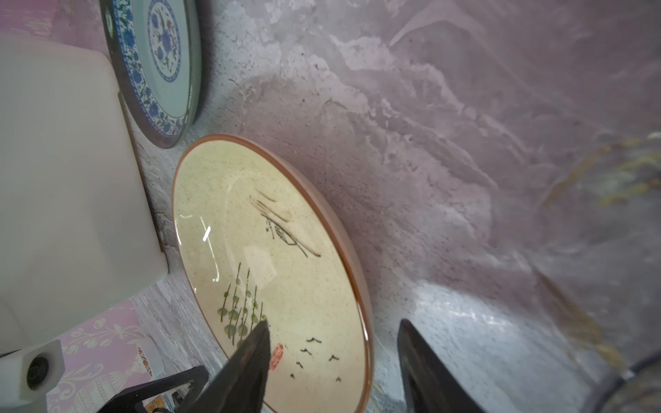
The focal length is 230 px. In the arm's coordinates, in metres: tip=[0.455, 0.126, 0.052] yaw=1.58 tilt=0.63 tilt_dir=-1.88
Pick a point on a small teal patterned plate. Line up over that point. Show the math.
Small teal patterned plate: at (152, 30)
Spot straight below the gripper: (373, 284)
Error right in the picture: about -0.211 m
Error up in the picture: about 0.152 m
Picture right, in the arm's axes = (cos(yaw), sin(yaw)) = (cos(1.58), sin(1.58)) = (-0.009, 1.000)
Picture up, in the arm's axes = (-sin(yaw), cos(yaw)) = (-1.000, -0.009)
Move = error right * picture right + error up * picture up = -0.211 * (-0.009, 1.000) + 0.152 * (-1.000, -0.009) = (-0.150, -0.212) m
New position = tip + move = (0.455, 0.126) + (-0.150, -0.212) = (0.305, -0.086) m
Length of the move = sqrt((-0.150)^2 + (-0.212)^2) = 0.260 m
Lined up before the move (within 0.02 m)? 0.260 >= 0.02, so no
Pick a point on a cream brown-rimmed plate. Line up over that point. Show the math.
Cream brown-rimmed plate: at (272, 264)
Spot straight below the gripper: (373, 284)
Error right in the picture: about -0.079 m
Error up in the picture: about -0.013 m (as if seen from straight overhead; perspective puts the point's pixel above the landing spot)
Picture right, in the arm's axes = (cos(yaw), sin(yaw)) = (cos(1.58), sin(1.58)) = (-0.009, 1.000)
Picture up, in the arm's axes = (-sin(yaw), cos(yaw)) = (-1.000, -0.009)
Move = error right * picture right + error up * picture up = -0.079 * (-0.009, 1.000) + (-0.013) * (-1.000, -0.009) = (0.014, -0.079) m
New position = tip + move = (0.455, 0.126) + (0.014, -0.079) = (0.469, 0.047) m
Length of the move = sqrt(0.014^2 + (-0.079)^2) = 0.080 m
Lined up before the move (within 0.02 m)? 0.080 >= 0.02, so no
